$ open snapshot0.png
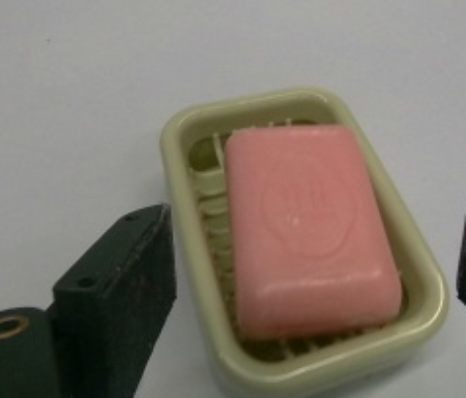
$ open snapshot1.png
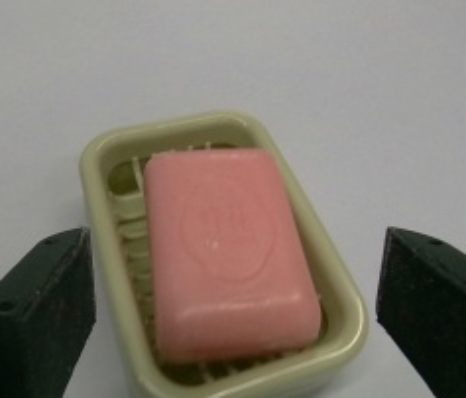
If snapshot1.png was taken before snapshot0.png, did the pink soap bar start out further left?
yes
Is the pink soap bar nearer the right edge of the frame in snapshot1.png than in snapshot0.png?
no
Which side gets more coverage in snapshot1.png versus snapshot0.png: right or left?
right
